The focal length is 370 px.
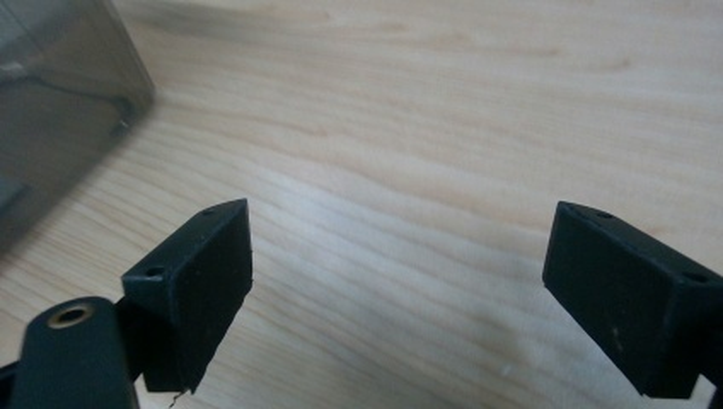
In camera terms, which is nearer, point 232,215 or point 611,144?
point 232,215

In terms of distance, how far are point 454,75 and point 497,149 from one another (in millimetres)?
53

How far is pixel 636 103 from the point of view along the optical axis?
0.164 m

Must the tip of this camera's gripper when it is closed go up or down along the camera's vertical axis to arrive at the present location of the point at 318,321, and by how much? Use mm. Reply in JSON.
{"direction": "down", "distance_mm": 32}

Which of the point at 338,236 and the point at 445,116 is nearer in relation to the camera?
the point at 338,236

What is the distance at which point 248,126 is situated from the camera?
0.178 meters

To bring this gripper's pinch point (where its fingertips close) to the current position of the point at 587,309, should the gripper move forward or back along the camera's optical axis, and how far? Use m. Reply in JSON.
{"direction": "back", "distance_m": 0.033}

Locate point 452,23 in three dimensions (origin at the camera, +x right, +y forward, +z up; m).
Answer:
(0.053, 0.215, 0.106)

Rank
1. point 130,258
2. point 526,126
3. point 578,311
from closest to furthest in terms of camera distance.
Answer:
point 578,311 < point 130,258 < point 526,126

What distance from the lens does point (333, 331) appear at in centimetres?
11.9

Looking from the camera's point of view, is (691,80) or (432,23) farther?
(432,23)

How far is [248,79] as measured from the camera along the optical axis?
0.201 metres

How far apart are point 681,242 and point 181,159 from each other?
0.199 metres

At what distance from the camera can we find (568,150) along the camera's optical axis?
0.500ft

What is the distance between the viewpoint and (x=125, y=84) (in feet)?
0.610

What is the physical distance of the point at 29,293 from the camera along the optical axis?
136mm

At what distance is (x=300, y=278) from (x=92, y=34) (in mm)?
144

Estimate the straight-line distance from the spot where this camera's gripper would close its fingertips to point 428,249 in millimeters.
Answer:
27

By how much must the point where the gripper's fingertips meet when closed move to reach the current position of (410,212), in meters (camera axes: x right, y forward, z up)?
(0.010, 0.030, 0.003)

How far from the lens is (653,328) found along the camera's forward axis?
0.208 feet

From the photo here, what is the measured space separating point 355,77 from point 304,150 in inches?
2.16

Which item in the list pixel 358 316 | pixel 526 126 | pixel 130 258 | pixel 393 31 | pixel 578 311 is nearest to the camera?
pixel 578 311

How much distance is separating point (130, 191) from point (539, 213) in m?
0.169

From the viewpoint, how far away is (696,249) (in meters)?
0.123

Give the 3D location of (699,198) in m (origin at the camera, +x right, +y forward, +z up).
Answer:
(0.124, 0.134, 0.002)

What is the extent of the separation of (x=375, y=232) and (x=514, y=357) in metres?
0.060

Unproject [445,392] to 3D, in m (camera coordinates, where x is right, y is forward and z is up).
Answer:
(0.024, 0.106, -0.054)
